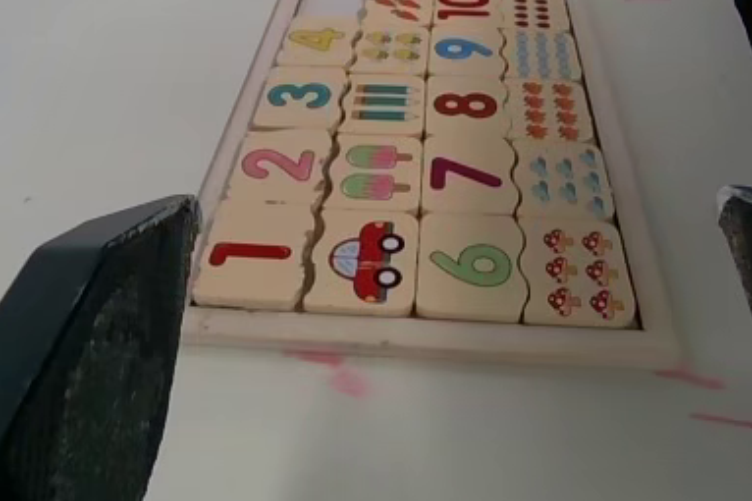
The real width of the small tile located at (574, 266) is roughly 2.8cm.
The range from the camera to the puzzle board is 23.4cm.
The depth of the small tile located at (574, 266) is 20.8cm.
